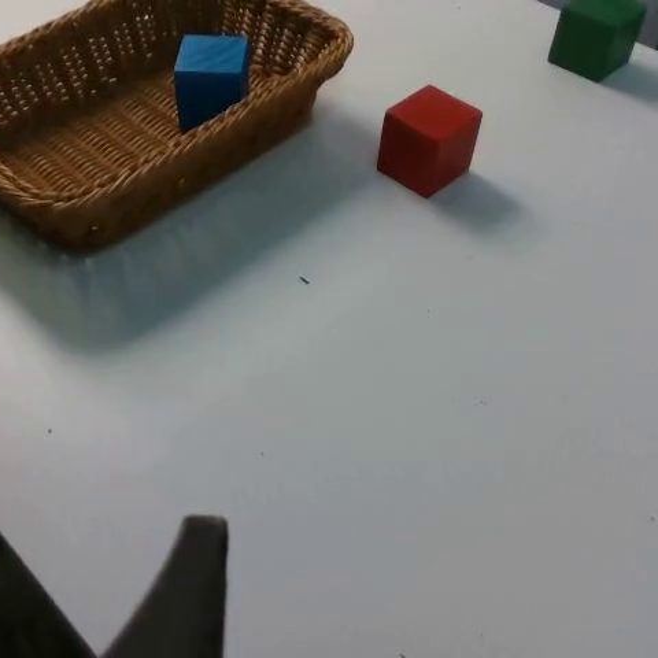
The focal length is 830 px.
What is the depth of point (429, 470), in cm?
44.8
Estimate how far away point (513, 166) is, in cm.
62.4
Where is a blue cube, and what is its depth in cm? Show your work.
Location: (211, 81)
Edge pixels: (174, 82), (246, 84)
Size in the image = √((246 - 174)² + (84 - 82)²) = 72 px
Physical size ≈ 5.3 cm
Distance = focal length · physical size / size in the image = 830 · 5.3 / 72 = 61.1 cm
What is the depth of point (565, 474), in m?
0.45
